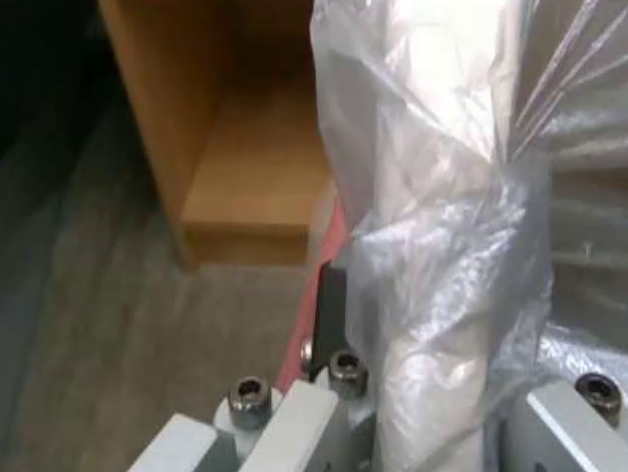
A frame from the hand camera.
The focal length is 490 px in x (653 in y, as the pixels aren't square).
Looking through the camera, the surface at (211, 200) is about 59.4 cm away.
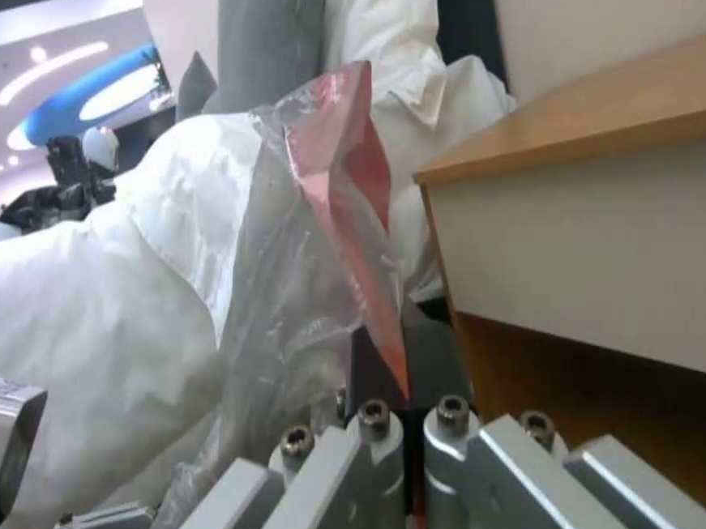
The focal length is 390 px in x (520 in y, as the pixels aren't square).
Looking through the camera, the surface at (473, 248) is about 50.0 cm away.
